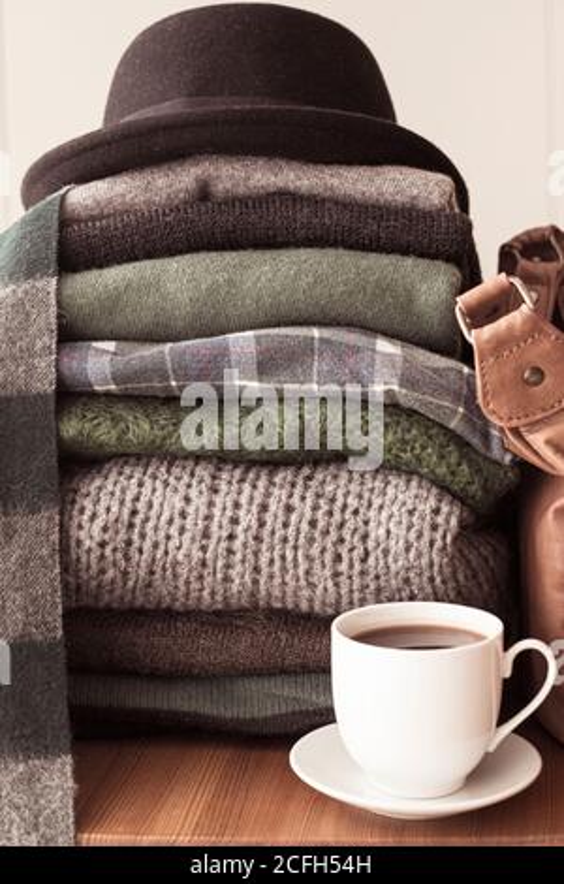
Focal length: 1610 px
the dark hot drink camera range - 94.9 cm
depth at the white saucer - 91.6 cm
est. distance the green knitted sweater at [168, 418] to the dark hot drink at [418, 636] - 20.2 cm
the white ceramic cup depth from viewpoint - 89.6 cm
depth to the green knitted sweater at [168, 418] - 98.9 cm
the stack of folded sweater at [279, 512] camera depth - 97.4 cm
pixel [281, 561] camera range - 97.3 cm
